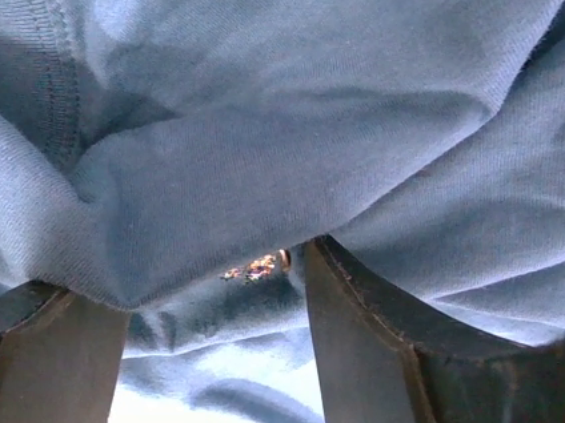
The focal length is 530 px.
**Question:** What distance separates the point at (221, 367) from the camera (cm)? Leave out the unit.
**Answer:** 18.9

**Question:** how much further is the point at (175, 389) than the point at (488, 156) from the cam
Use cm. Leave out the unit.
**Answer:** 5.6

**Question:** So how far away from us is the point at (331, 242) in this picture (cm)? Leave out the unit.
**Answer:** 13.0

**Question:** In this picture, how far from the camera is the point at (337, 132) (cm)? Leave out the unit.
**Answer:** 11.0

**Question:** Check whether the distance from the camera to the point at (296, 73) exceeds 6cm.
**Answer:** yes

**Question:** How far is the point at (416, 69) from me, looking through this camera (cm)? Leave out the unit.
**Answer:** 10.1

**Question:** Q: distance between the point at (337, 132) and the point at (221, 367) (cm)? Leave out the unit.
**Answer:** 11.2

